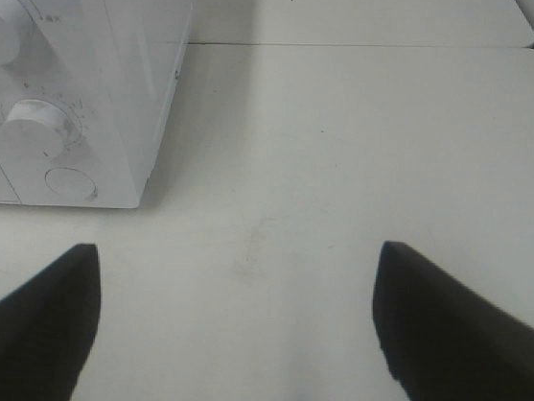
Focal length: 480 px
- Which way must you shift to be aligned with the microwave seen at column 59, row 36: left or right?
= left
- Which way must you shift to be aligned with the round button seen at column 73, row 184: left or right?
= left
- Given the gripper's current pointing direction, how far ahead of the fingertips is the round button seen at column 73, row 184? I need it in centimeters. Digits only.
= 22.0
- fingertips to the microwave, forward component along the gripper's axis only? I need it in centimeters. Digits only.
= 16.2
